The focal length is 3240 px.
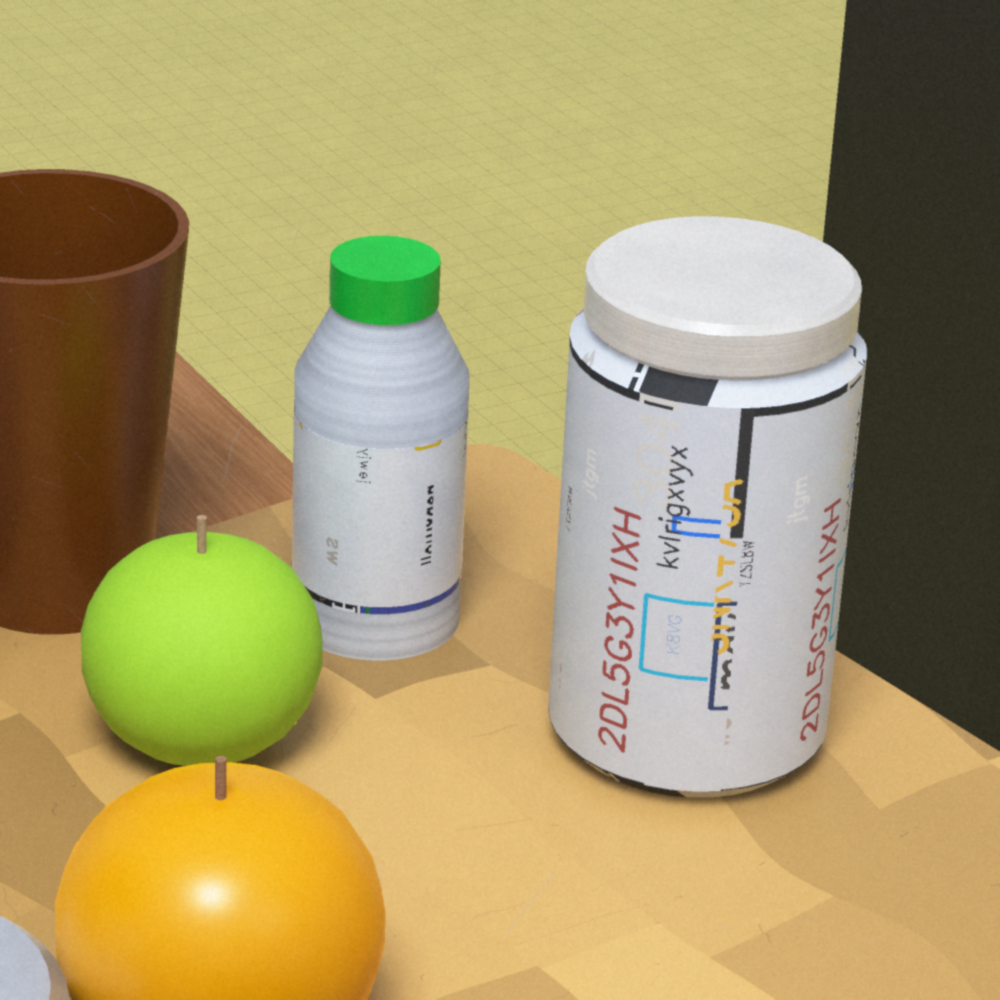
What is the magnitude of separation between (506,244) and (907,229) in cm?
84.7

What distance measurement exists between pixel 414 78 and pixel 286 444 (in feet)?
2.54

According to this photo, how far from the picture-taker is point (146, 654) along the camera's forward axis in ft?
2.71

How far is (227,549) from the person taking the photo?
0.84m

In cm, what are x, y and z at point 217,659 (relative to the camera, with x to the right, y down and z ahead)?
(-7.2, 4.1, 82.5)

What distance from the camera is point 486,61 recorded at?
3184 mm

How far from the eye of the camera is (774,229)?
0.84 metres

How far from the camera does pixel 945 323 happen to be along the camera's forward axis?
6.485 ft

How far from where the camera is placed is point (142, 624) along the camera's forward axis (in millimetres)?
828

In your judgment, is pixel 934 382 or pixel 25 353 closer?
pixel 25 353

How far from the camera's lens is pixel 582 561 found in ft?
2.74

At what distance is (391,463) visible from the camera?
881mm

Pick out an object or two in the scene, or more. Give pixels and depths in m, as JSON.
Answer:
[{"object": "jar", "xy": [705, 503], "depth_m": 0.808}]

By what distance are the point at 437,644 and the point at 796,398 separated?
163mm

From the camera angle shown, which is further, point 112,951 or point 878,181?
point 878,181

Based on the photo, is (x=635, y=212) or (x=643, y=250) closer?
(x=643, y=250)

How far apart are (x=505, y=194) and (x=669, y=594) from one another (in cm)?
209.6

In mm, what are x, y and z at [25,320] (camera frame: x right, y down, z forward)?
(-125, -47, 857)
